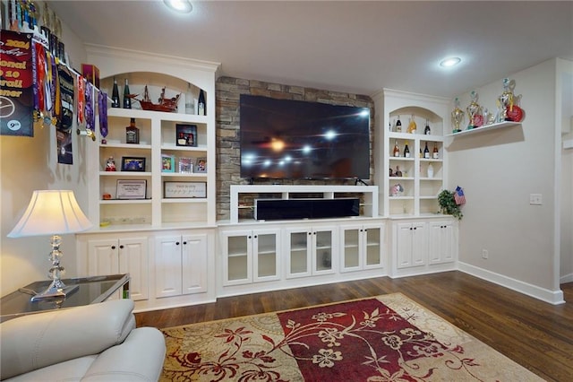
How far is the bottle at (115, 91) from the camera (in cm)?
252.9
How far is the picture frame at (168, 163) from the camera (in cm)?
268.4
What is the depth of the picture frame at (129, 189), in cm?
265.6
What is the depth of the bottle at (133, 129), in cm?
257.2
